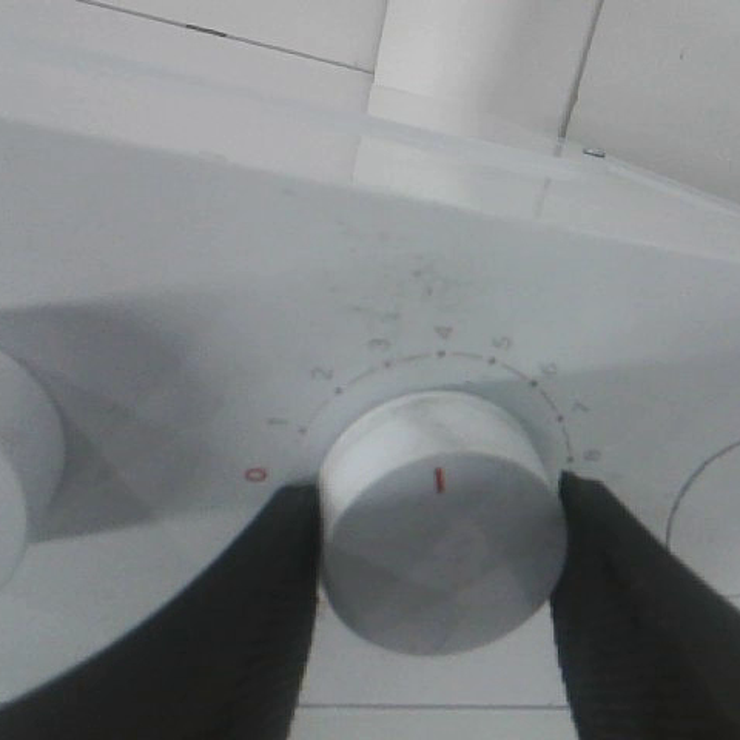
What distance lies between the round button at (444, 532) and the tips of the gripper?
1.3 cm
